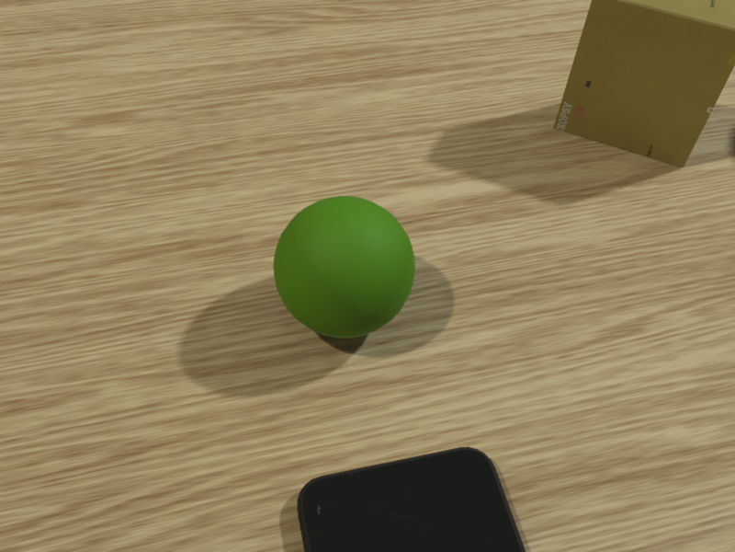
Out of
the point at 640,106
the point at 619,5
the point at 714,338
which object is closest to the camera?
the point at 714,338

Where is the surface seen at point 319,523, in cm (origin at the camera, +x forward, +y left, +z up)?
(24.9, 1.6, -8.4)

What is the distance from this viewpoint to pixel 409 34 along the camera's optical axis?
450 mm

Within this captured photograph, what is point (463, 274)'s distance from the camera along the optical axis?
0.331m

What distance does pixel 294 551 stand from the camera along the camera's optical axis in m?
0.251

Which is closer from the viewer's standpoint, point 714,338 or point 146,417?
point 146,417

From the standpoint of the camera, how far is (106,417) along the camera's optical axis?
28.0 centimetres

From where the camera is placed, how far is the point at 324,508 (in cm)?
25.2

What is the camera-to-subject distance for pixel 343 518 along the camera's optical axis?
0.822 feet

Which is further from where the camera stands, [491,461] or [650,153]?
[650,153]

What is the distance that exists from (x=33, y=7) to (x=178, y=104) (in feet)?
0.449

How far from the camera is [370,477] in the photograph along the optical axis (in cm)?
26.0

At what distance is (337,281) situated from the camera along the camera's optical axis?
26.6 cm

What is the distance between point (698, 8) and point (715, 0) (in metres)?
0.012

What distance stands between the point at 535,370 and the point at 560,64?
0.218m

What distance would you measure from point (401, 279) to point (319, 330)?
1.51 inches

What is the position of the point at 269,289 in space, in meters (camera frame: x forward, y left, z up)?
(0.322, 0.043, -0.006)
